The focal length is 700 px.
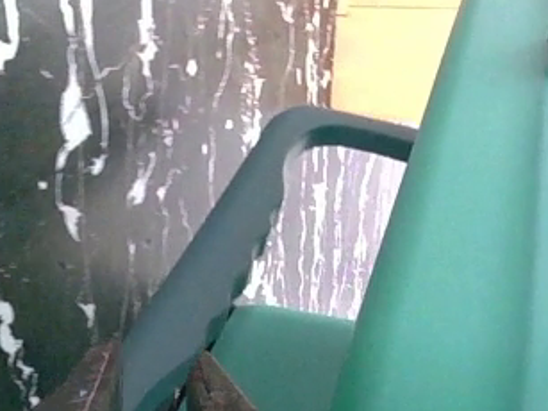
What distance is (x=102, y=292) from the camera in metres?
0.225

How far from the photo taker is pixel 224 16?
0.291 meters

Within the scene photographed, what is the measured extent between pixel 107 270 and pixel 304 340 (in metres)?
0.120

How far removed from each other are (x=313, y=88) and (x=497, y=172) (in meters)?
0.276

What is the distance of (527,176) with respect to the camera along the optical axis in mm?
164

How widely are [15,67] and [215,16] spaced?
4.92 inches

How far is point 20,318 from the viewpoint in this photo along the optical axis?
0.183 metres

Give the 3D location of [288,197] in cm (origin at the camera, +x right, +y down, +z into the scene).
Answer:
(0.7, -0.4, 41.9)

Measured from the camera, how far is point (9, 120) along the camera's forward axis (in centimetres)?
17.0

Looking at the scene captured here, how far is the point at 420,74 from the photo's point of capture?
457mm

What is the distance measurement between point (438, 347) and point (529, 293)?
0.021 metres

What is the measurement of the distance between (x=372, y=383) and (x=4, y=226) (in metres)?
0.101

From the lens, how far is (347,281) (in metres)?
0.640

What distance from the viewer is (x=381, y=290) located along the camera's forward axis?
0.480ft

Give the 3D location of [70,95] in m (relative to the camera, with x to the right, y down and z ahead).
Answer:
(-0.057, -0.031, 0.194)

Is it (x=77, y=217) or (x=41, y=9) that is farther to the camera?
(x=77, y=217)

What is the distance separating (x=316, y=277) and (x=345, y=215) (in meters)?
0.082

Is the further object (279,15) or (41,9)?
(279,15)

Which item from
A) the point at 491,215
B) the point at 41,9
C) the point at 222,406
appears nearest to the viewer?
the point at 222,406

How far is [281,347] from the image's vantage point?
31.4 cm

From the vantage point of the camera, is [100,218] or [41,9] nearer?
[41,9]

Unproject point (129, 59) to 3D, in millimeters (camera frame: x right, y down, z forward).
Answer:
(-46, -46, 223)

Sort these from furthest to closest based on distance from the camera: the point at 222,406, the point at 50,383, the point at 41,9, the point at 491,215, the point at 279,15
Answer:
1. the point at 279,15
2. the point at 50,383
3. the point at 41,9
4. the point at 491,215
5. the point at 222,406
